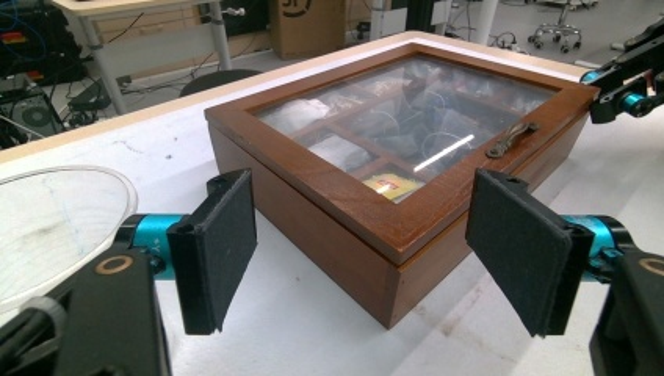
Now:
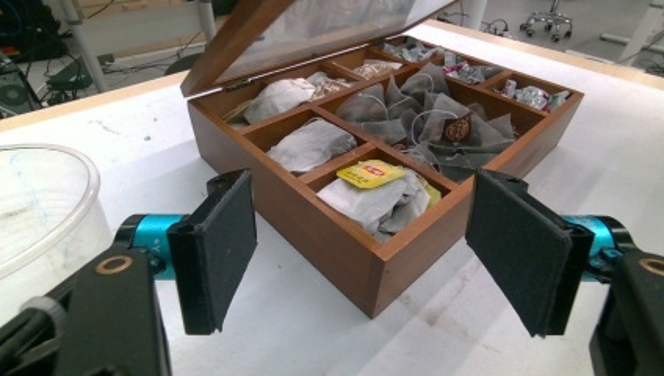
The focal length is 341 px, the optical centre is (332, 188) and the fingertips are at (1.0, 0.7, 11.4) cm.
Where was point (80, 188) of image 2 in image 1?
[119, 206]
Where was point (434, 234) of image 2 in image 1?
[447, 245]
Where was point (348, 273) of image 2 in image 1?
[364, 283]
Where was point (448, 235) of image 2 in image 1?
[461, 247]
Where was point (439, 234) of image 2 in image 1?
[451, 245]
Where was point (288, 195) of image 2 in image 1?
[305, 208]
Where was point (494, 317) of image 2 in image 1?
[509, 327]
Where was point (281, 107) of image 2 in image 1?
[296, 124]
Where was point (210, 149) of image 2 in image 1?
[229, 166]
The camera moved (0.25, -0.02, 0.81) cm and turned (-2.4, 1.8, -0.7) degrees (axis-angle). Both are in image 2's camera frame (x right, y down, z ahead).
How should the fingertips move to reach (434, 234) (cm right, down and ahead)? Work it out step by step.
Same point in image 1: (447, 245)
Lens distortion: small
Without the rotation = (447, 245) rotated by (2.4, -1.8, 0.7) degrees = (434, 231)
Disparity in y = 231 - 234 = -3 px, too small to triangulate
Depth by eye ≈ 17.5 cm
Right of the camera = (x - centre x) * depth / focal length = (434 - 332) * 17.5 / 341 = 5.2 cm
Down from the camera = (y - centre y) * depth / focal length = (234 - 188) * 17.5 / 341 = 2.4 cm
From the fingertips = (right, down, depth) - fingertips = (5.2, 2.4, 17.5) - (1.0, 0.7, 11.4) = (4.2, 1.7, 6.1) cm
Between the fingers? no
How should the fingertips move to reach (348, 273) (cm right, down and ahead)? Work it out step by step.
Same point in image 1: (364, 283)
Lens distortion: small
Without the rotation = (364, 283) rotated by (2.4, -1.8, 0.7) degrees = (352, 268)
Disparity in y = 268 - 273 = -5 px, too small to triangulate
Depth by eye ≈ 17.4 cm
Right of the camera = (x - centre x) * depth / focal length = (348 - 332) * 17.4 / 341 = 0.8 cm
Down from the camera = (y - centre y) * depth / focal length = (273 - 188) * 17.4 / 341 = 4.3 cm
From the fingertips = (right, down, depth) - fingertips = (0.8, 4.3, 17.4) - (1.0, 0.7, 11.4) = (-0.2, 3.6, 6.0) cm
Between the fingers? no
